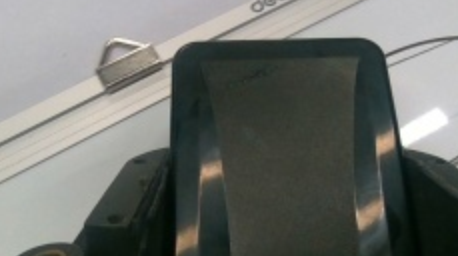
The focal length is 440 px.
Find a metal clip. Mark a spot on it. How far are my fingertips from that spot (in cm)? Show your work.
Where the fingertips would meet: at (276, 183), depth ≈ 11.2 cm
Metal clip: at (139, 63), depth ≈ 12.8 cm
Forward = object depth - fingertip depth = 12.8 - 11.2 = 1.6 cm
Right of the fingertips ≈ -3.9 cm
Down from the fingertips ≈ -3.5 cm
Distance = √(forward² + right² + down²) = √(1.6² + (-3.9)² + (-3.5)²) = 5.5 cm
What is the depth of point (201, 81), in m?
0.09
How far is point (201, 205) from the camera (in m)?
0.08
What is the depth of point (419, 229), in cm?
7.9
